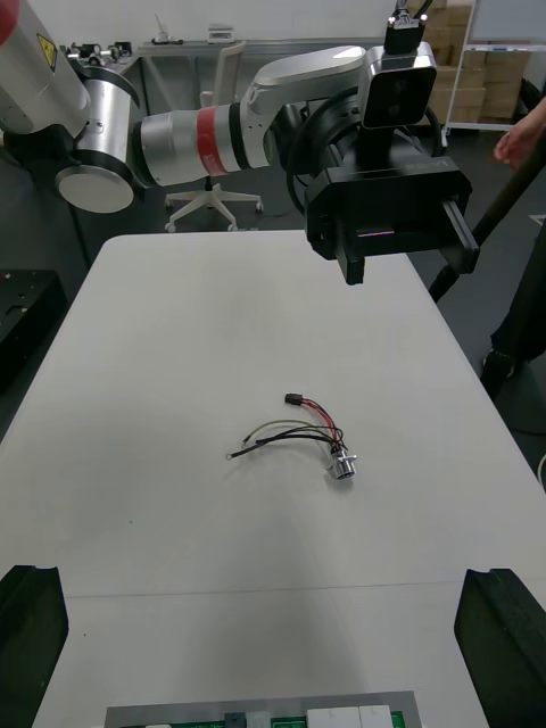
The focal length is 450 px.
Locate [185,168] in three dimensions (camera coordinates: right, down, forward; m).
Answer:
(-0.088, -0.213, 0.483)

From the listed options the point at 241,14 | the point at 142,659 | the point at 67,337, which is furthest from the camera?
the point at 241,14

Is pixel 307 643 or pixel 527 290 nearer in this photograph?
pixel 307 643

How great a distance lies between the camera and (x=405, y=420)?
2.156ft

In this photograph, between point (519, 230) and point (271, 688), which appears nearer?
point (271, 688)

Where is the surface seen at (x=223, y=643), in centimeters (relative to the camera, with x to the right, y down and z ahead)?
(-4.3, 27.4, 43.7)

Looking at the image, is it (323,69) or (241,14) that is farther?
(241,14)

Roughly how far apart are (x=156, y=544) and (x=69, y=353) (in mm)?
422

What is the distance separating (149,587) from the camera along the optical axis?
18.89 inches

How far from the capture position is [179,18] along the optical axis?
3937mm

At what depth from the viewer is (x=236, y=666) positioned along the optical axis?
1.383 feet

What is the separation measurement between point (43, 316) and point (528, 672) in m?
2.248

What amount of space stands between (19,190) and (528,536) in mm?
4033

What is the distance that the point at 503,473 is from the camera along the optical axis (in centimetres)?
58.2

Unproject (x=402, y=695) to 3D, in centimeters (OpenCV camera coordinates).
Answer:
(8.6, 20.9, 28.0)

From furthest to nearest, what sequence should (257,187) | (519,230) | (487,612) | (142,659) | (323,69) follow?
(257,187), (519,230), (142,659), (323,69), (487,612)

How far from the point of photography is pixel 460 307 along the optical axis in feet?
7.439

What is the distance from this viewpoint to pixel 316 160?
37.8cm

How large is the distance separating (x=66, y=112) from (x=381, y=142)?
29.0cm

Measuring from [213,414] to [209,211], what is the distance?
2893mm

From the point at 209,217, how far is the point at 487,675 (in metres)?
3.330

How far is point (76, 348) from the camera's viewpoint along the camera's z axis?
80.1cm

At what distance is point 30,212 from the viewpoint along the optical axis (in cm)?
319.2
